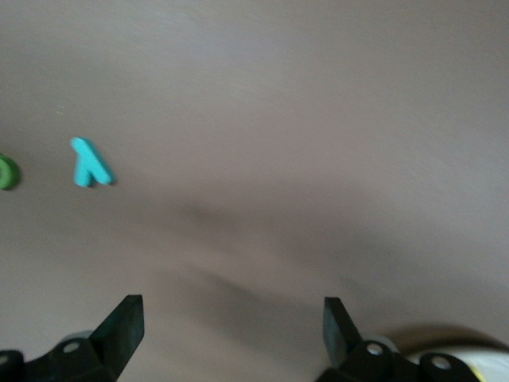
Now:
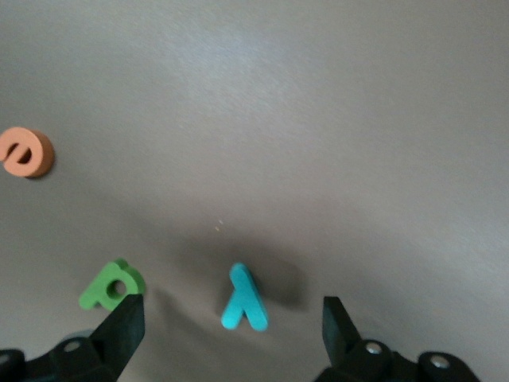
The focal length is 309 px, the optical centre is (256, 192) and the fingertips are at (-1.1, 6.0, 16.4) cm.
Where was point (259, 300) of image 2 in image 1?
[101, 162]
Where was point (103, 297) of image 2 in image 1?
out of view
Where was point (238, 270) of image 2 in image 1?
[77, 139]
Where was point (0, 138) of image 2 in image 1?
out of view
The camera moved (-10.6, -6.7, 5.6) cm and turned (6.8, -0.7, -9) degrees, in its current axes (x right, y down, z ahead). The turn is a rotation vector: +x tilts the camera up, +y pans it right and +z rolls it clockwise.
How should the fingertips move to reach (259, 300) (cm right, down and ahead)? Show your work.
Same point in image 1: (101, 162)
Lens distortion: small
Corrected for the turn = (101, 162) rotated by (-6.8, 0.7, 9) degrees = (111, 175)
Shift in x = 111 - 259 = -148 px
Pixels from centre = 111 - 256 = -145 px
Depth = (focal length · move right - pixels from centre · move ahead) / shift = (309 · (-10.6) - (-145) · 5.6) / (-148) = (-3275.4 - (-812)) / (-148) = -2463.4 / (-148) = 16.6 cm
Right of the camera = (x - centre x) · depth / focal length = (259 - 256) · 16.6 / 309 = 0.2 cm
Down from the camera = (y - centre y) · depth / focal length = (300 - 192) · 16.6 / 309 = 5.8 cm
Offset = (right, down, depth) - fingertips = (0.2, 5.8, 16.6) - (-1.1, 6.0, 16.4) = (1.3, -0.2, 0.2) cm
If I closed now, would that point be between the fingertips? yes
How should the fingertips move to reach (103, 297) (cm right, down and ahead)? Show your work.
Same point in image 1: out of view, so can't triangulate
Depth ≈ 16.2 cm
Right of the camera = (x - centre x) · depth / focal length = (103 - 256) · 16.2 / 309 = -8.0 cm
Down from the camera = (y - centre y) · depth / focal length = (297 - 192) · 16.2 / 309 = 5.5 cm
Offset = (right, down, depth) - fingertips = (-8.0, 5.5, 16.2) - (-1.1, 6.0, 16.4) = (-6.9, -0.5, -0.2) cm
If I closed now, would that point be between the fingertips? no
